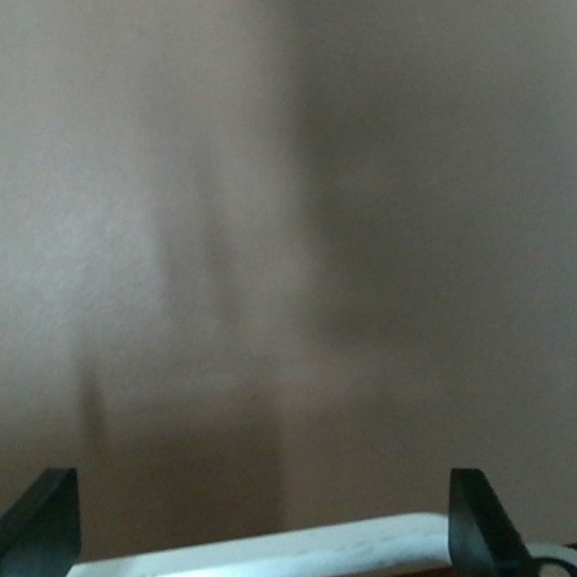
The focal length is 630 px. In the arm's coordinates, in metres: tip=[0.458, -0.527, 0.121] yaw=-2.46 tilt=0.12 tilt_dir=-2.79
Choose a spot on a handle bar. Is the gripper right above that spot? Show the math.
Handle bar: pixel (268, 568)
Going straight down, the gripper lands at: (252, 347)
Offset right in the picture ≈ 0.000 m
Offset up in the picture ≈ -0.022 m
Picture right, in the arm's axes = (cos(yaw), sin(yaw)) = (cos(-2.46), sin(-2.46)) = (-0.777, -0.630)
Picture up, in the arm's axes = (-sin(yaw), cos(yaw)) = (0.630, -0.777)
Move = offset right × picture right + offset up × picture up = 0.000 × (-0.777, -0.630) + (-0.022) × (0.630, -0.777) = (-0.014, 0.017) m
New position = tip + move = (0.458, -0.527) + (-0.014, 0.017) = (0.444, -0.510) m
Length of the move = √((-0.014)² + 0.017²) = 0.022 m
Lined up (within 0.02 m)? 0.022 ≥ 0.02, so no
